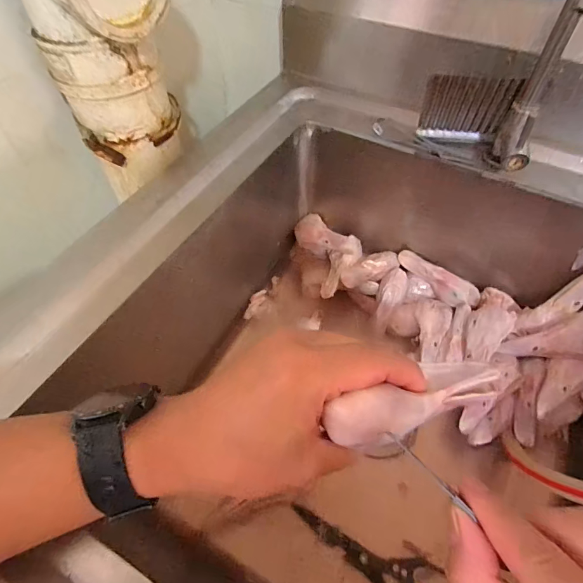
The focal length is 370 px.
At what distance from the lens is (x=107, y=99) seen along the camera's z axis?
38.2 centimetres

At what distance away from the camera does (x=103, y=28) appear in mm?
312

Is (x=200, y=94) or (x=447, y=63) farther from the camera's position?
(x=200, y=94)

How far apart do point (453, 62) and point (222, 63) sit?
398mm

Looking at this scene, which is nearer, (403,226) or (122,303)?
(122,303)

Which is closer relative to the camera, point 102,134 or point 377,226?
point 102,134

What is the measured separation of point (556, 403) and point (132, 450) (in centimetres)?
48.9

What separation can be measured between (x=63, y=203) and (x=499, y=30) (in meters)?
0.60

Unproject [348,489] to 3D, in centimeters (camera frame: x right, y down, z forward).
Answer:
(6.8, 23.6, 43.8)

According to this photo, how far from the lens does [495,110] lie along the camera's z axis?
43.3 cm

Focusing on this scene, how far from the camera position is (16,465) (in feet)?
0.62

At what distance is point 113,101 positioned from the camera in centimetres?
38.4

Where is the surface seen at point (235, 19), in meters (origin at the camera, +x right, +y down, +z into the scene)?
(-0.097, -0.467, 0.626)

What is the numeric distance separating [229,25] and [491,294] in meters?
0.62

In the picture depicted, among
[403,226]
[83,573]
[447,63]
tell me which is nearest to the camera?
[83,573]

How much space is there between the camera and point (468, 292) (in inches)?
21.52

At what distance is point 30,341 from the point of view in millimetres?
301

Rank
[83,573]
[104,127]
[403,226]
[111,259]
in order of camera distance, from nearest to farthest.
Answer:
[83,573] < [111,259] < [104,127] < [403,226]

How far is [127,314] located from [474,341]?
0.44 meters

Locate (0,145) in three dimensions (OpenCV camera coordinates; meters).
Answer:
(-0.350, -0.176, 0.438)

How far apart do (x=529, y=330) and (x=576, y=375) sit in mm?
76

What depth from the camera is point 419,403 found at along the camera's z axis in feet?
0.65

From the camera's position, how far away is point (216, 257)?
0.45m
